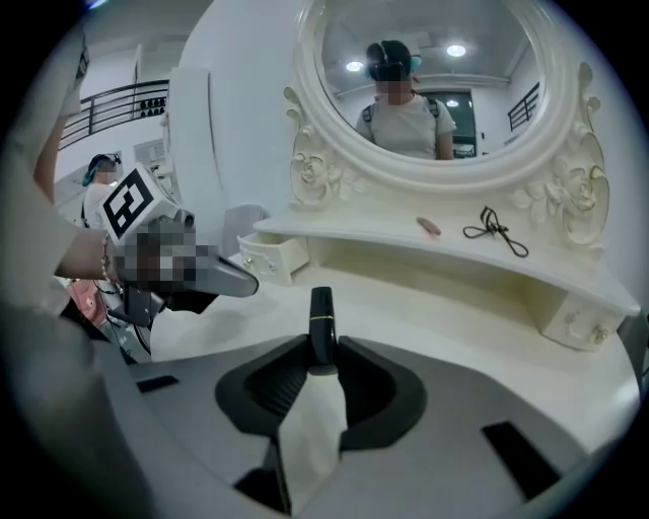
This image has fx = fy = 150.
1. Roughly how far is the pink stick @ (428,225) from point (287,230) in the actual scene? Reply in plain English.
My estimate is 21.9 centimetres.
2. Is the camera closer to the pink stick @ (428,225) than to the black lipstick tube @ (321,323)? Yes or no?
No
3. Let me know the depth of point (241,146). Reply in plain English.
52.0 centimetres from the camera.
